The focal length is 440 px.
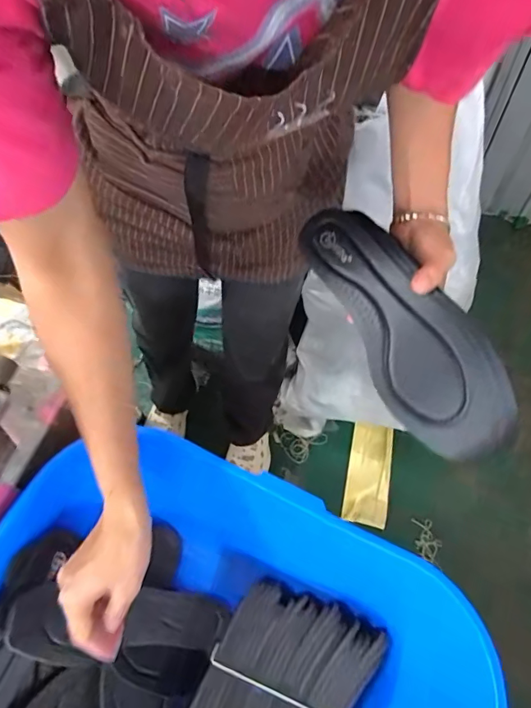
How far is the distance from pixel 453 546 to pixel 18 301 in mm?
1131

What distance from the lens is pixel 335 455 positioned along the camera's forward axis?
3.954 ft

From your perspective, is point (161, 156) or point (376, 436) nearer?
point (161, 156)

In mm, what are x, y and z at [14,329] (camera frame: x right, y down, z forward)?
(-345, -34, 599)

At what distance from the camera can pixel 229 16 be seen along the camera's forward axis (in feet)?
0.732

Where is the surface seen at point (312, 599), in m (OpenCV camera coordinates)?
(0.058, 0.303, 0.537)

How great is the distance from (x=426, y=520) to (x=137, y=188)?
103.3 centimetres

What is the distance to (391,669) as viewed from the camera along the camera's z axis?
49.9cm

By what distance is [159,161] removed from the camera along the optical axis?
1.473 ft

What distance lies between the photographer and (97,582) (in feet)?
1.178

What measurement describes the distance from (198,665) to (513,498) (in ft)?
3.190

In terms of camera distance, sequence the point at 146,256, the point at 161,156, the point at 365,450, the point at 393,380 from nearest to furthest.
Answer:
the point at 393,380, the point at 161,156, the point at 146,256, the point at 365,450

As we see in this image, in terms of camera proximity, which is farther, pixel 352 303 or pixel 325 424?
pixel 325 424

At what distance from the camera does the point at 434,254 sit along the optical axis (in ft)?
1.220

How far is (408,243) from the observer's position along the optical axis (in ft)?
1.354

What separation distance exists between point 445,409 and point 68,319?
311 millimetres

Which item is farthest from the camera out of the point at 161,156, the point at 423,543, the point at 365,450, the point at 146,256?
the point at 365,450

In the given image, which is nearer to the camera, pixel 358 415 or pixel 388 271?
pixel 388 271

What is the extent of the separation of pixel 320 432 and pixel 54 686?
87.2 cm

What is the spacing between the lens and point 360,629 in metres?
0.505

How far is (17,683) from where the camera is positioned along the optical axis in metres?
0.436

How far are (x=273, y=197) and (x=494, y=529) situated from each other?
1075mm

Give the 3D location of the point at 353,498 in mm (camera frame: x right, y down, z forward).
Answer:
(231, 380, 1144)
